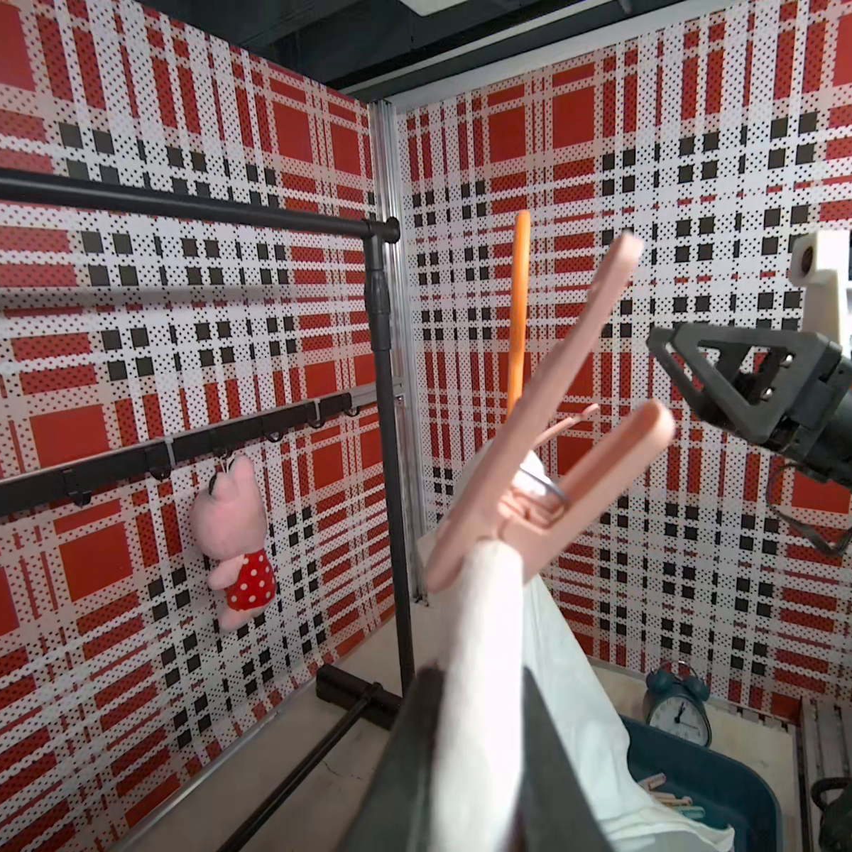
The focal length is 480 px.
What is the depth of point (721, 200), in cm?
66.8
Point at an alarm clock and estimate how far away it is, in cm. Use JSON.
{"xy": [672, 702], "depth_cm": 67.1}
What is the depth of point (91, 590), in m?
0.576
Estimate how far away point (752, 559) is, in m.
0.747
